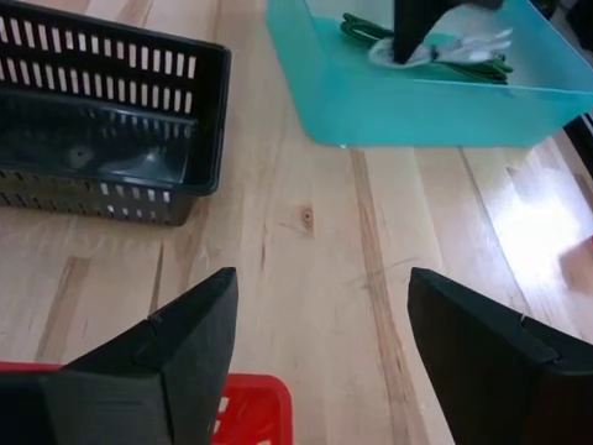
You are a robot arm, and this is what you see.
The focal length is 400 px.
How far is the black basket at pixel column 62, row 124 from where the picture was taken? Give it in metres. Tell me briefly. 0.242 metres from the camera.
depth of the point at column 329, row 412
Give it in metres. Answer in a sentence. It's about 0.194 metres away.
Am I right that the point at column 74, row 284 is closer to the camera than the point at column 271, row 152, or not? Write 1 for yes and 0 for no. 1
